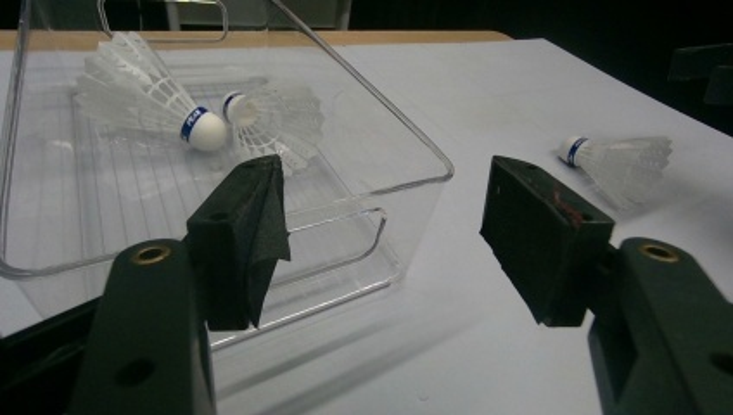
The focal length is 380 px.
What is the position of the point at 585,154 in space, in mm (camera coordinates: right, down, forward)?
(193, -47, 330)

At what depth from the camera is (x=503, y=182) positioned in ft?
0.327

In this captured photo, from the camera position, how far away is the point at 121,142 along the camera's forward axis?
9.95 inches

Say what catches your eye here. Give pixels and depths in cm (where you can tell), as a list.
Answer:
- clear plastic tray (415, 163)
- loose shuttlecock (623, 159): 29.4 cm

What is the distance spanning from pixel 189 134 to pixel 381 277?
0.153 meters

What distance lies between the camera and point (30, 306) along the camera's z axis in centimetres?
16.3

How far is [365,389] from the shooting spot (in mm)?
164

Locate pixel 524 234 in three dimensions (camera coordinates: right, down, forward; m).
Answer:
(0.038, 0.006, 0.091)

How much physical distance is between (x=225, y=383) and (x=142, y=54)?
0.200 metres

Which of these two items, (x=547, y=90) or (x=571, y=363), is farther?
(x=547, y=90)

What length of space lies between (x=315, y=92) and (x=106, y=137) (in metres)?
0.146

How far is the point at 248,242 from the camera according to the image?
0.269 feet

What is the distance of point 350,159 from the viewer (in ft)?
0.822

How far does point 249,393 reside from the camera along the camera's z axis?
0.153 meters

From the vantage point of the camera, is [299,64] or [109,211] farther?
[299,64]

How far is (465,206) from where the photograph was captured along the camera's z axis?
0.277 meters

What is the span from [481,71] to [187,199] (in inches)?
16.47

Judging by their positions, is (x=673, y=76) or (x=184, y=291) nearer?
(x=184, y=291)
